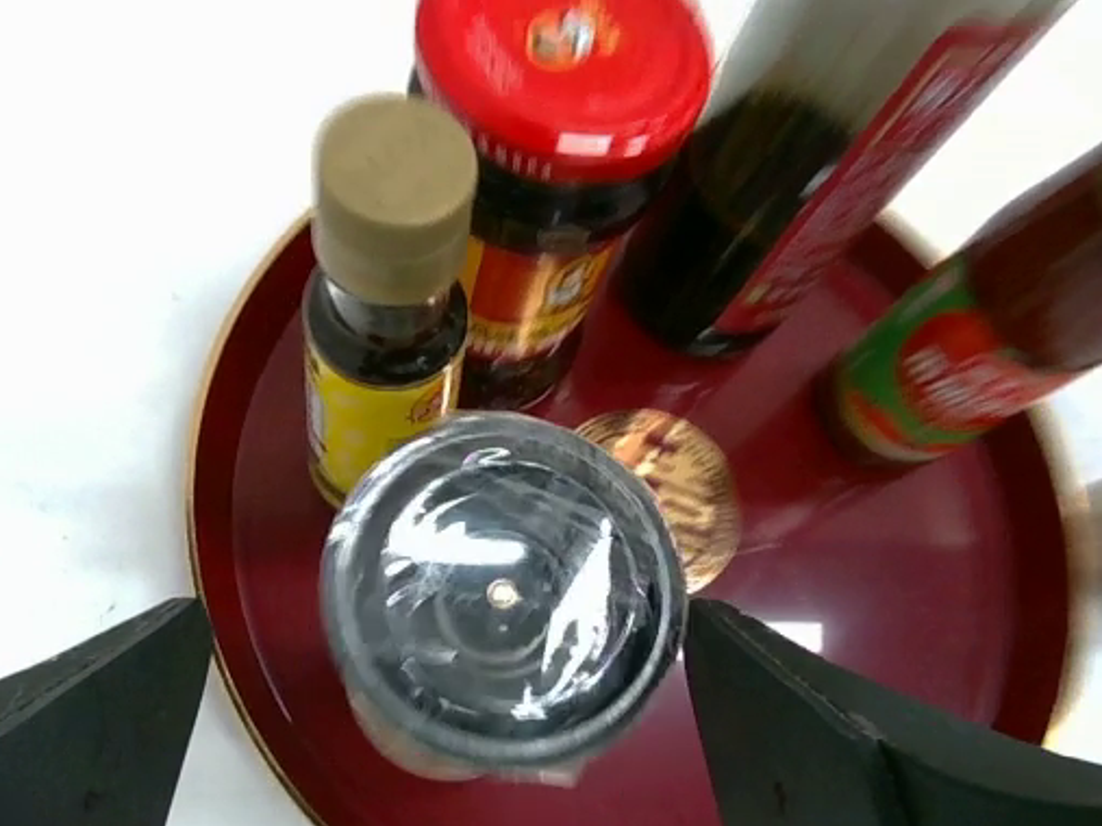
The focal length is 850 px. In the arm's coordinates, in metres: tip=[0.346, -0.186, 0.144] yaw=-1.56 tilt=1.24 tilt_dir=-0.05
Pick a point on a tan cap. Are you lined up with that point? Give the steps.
Tan cap: at (394, 159)
Going straight down, the gripper lands at: (441, 619)
Gap right in the picture: about -0.014 m
Gap up in the picture: about 0.072 m
Picture right, in the arm's axes = (cos(yaw), sin(yaw)) = (cos(-1.56), sin(-1.56)) = (0.011, -1.000)
Picture up, in the arm's axes = (-sin(yaw), cos(yaw)) = (1.000, 0.011)
Move = gap right * picture right + gap up * picture up = -0.014 * (0.011, -1.000) + 0.072 * (1.000, 0.011) = (0.072, 0.015) m
New position = tip + move = (0.346, -0.186) + (0.072, 0.015) = (0.418, -0.171) m
Distance to move = sqrt(0.072^2 + 0.015^2) = 0.074 m
Lined up (within 0.02 m)? 0.074 >= 0.02, so no
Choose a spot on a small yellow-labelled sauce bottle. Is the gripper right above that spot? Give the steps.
Small yellow-labelled sauce bottle: at (385, 318)
Going straight down, the gripper lands at: (441, 619)
Gap right in the picture: about -0.012 m
Gap up in the picture: about 0.061 m
Picture right, in the arm's axes = (cos(yaw), sin(yaw)) = (cos(-1.56), sin(-1.56)) = (0.011, -1.000)
Picture up, in the arm's axes = (-sin(yaw), cos(yaw)) = (1.000, 0.011)
Move = gap right * picture right + gap up * picture up = -0.012 * (0.011, -1.000) + 0.061 * (1.000, 0.011) = (0.061, 0.013) m
New position = tip + move = (0.346, -0.186) + (0.061, 0.013) = (0.407, -0.173) m
Distance to move = sqrt(0.061^2 + 0.013^2) = 0.062 m
Lined up (within 0.02 m)? 0.062 >= 0.02, so no
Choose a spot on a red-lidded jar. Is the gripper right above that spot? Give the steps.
Red-lidded jar: at (574, 88)
Going straight down, the gripper lands at: (441, 619)
Gap right in the picture: about 0.024 m
Gap up in the picture: about 0.111 m
Picture right, in the arm's axes = (cos(yaw), sin(yaw)) = (cos(-1.56), sin(-1.56)) = (0.011, -1.000)
Picture up, in the arm's axes = (-sin(yaw), cos(yaw)) = (1.000, 0.011)
Move = gap right * picture right + gap up * picture up = 0.024 * (0.011, -1.000) + 0.111 * (1.000, 0.011) = (0.111, -0.023) m
New position = tip + move = (0.346, -0.186) + (0.111, -0.023) = (0.457, -0.209) m
Distance to move = sqrt(0.111^2 + (-0.023)^2) = 0.113 m
Lined up (within 0.02 m)? 0.113 >= 0.02, so no
